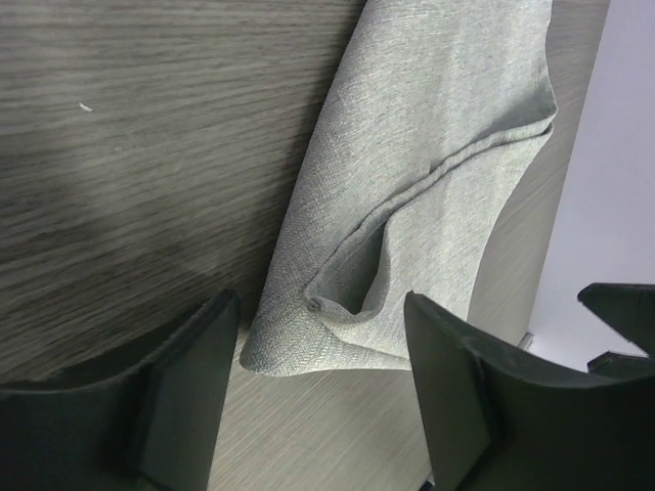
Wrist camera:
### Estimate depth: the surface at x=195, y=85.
Around 11.9 cm.

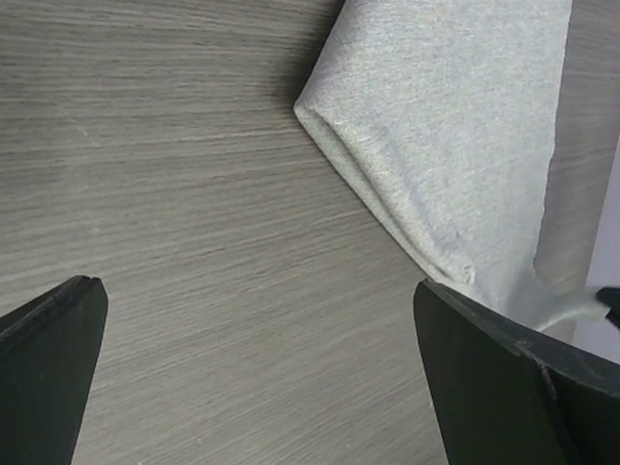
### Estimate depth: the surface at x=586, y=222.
Around 64.7 cm.

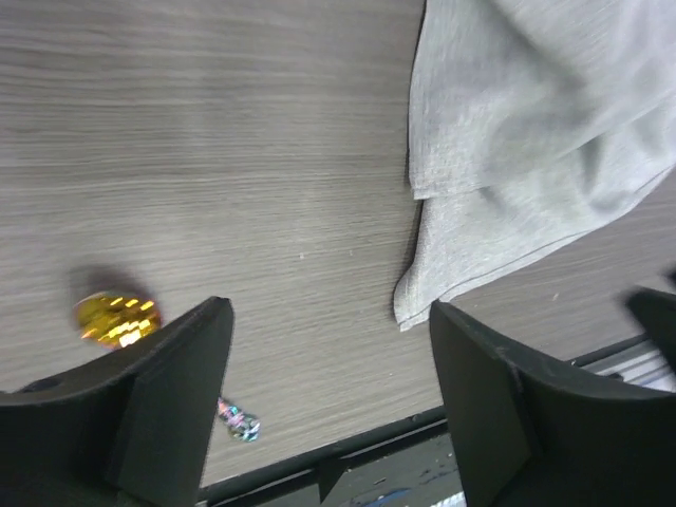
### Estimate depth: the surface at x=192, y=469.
Around 10.8 cm.

